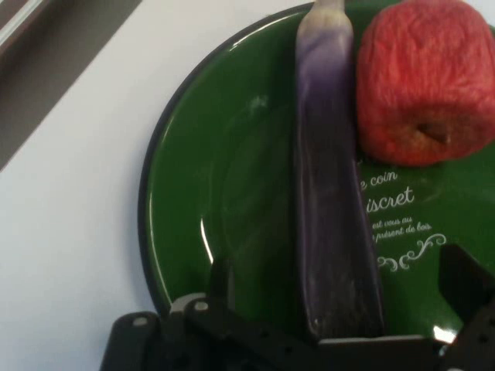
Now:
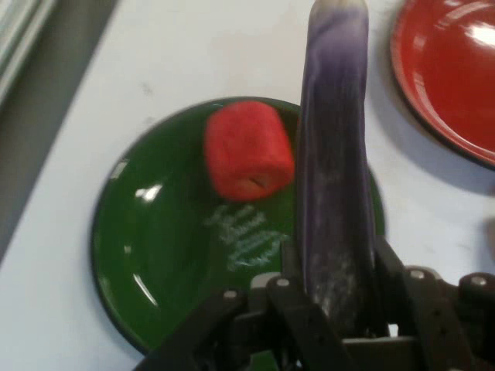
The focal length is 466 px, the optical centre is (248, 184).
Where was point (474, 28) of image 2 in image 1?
out of view
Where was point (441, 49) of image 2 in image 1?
out of view
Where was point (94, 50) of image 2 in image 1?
out of view
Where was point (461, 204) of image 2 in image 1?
out of view
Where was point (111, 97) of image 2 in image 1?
out of view
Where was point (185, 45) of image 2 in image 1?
out of view
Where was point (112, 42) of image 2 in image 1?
out of view
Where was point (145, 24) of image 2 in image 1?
out of view
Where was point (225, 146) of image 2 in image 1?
[402, 57]
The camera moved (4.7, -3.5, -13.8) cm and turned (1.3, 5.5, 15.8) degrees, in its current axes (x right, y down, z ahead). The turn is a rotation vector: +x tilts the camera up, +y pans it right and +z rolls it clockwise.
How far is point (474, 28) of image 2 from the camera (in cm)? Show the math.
Match in image 1: out of view, so can't triangulate
Depth by eye ~ 44.8 cm
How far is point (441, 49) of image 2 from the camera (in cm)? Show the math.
Match in image 1: out of view, so can't triangulate
Depth by eye ~ 44.1 cm
